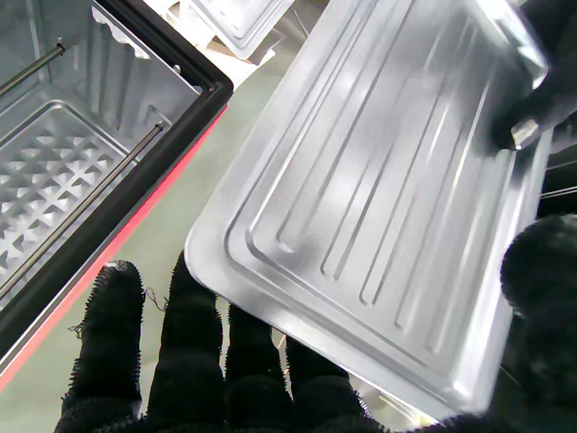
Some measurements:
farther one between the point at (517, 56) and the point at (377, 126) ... point at (517, 56)
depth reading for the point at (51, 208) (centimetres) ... 33.2
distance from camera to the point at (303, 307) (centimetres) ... 11.7
